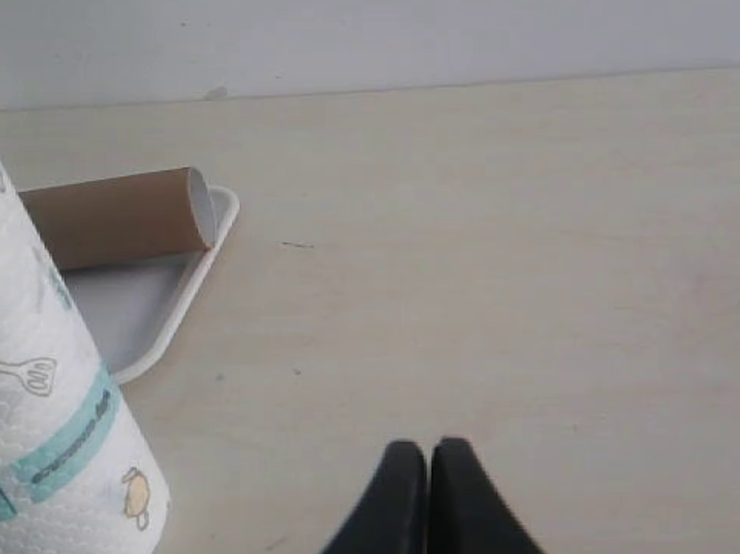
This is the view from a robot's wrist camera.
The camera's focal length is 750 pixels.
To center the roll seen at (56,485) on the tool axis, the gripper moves 5in left and 3in down.
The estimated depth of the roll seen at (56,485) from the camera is 10in.
